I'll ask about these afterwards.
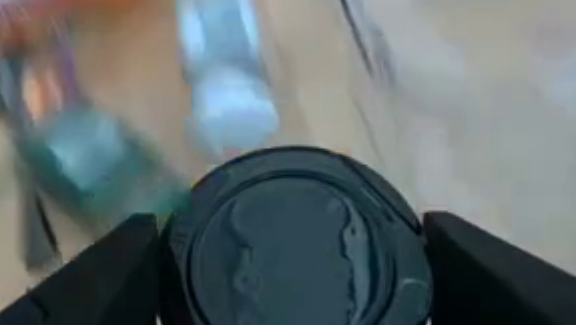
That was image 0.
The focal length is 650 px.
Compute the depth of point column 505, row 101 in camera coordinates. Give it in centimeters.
34.7 centimetres
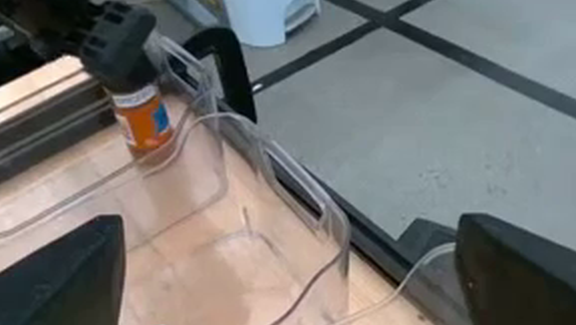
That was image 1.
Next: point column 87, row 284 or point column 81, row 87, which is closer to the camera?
point column 87, row 284
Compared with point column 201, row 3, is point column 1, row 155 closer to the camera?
yes
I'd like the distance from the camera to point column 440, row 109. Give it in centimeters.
195.7 centimetres
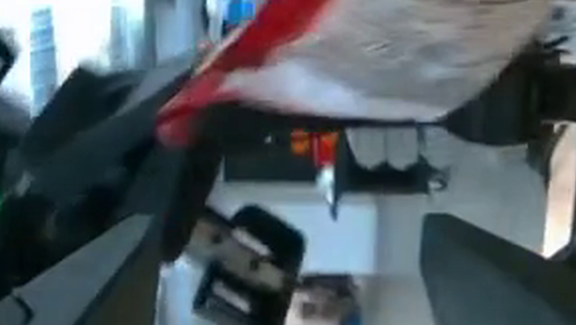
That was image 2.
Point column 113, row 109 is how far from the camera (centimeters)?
24.4 centimetres
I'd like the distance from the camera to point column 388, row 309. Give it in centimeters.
510.3 centimetres
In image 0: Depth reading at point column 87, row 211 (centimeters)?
28.4 centimetres
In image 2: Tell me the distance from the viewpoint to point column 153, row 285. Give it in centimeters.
9.6 centimetres
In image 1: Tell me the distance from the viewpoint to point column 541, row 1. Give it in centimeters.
231.7 centimetres
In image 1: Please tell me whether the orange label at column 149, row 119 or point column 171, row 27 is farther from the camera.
point column 171, row 27
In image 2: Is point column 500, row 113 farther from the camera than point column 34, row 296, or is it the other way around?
point column 500, row 113
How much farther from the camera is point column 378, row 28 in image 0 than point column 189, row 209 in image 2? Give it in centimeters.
15.4 centimetres
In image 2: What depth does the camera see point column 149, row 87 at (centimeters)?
22.4 centimetres
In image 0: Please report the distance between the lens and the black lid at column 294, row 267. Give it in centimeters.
10.3 centimetres
